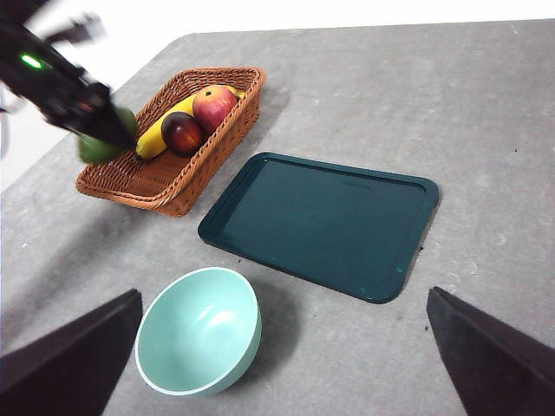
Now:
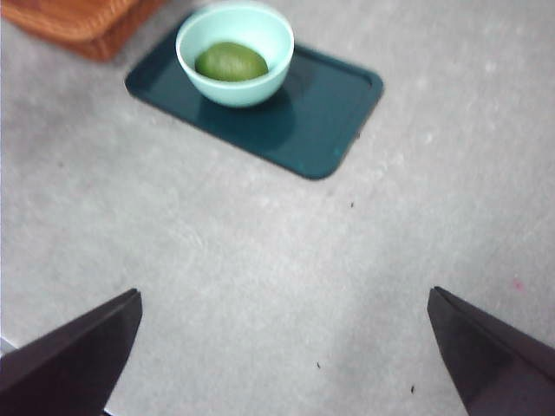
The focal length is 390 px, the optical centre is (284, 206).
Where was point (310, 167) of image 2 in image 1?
[372, 290]
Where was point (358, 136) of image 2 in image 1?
[421, 248]
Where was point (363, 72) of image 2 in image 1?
[415, 181]
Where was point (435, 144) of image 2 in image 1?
[512, 244]
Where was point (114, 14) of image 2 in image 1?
[183, 177]
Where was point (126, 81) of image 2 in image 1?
[198, 229]
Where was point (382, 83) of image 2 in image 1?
[437, 188]
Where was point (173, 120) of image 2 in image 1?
[239, 260]
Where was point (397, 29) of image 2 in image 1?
[445, 130]
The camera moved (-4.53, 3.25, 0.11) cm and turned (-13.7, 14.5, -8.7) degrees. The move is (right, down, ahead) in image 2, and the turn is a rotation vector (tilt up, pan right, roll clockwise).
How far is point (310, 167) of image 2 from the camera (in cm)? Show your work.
Match in image 1: (372, 290)
Lens distortion: small
With the camera's turn undone = (372, 290) rotated by (13.7, -14.5, 8.7) degrees = (265, 199)
Disparity in x = 265 − 310 = -45 px
Pixels from centre = 265 − 284 = -19 px
Depth = (focal length × move right − pixels from centre × move ahead) / disparity = (390 × (-4.53) − (-19) × 0.11) / (-45) = (-1766.7 − (-2.09)) / (-45) = -1764.61 / (-45) = 39.2 cm
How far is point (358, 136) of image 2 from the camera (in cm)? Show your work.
Match in image 1: (421, 248)
Lens distortion: small
With the camera's turn undone = (421, 248) rotated by (13.7, -14.5, 8.7) degrees = (316, 166)
Disparity in x = 316 − 358 = -42 px
Pixels from centre = 316 − 284 = 32 px
Depth = (focal length × move right − pixels from centre × move ahead) / disparity = (390 × (-4.53) − 32 × 0.11) / (-42) = (-1766.7 − 3.52) / (-42) = -1770.22 / (-42) = 42.1 cm
